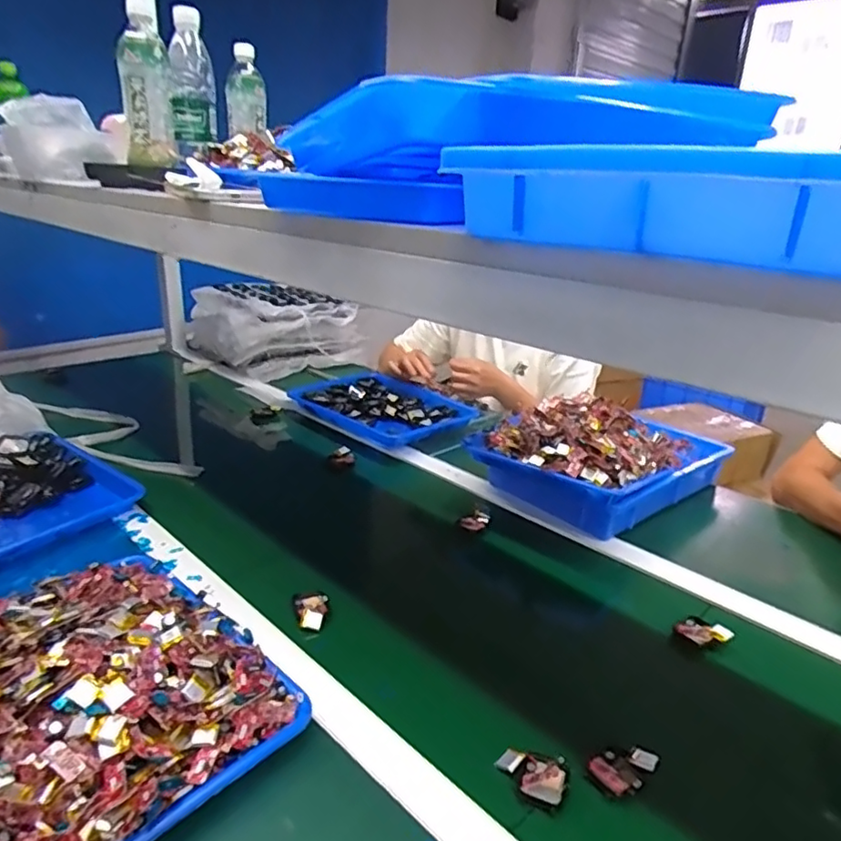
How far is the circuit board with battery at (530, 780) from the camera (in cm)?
49.8
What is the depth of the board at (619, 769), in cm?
50.7
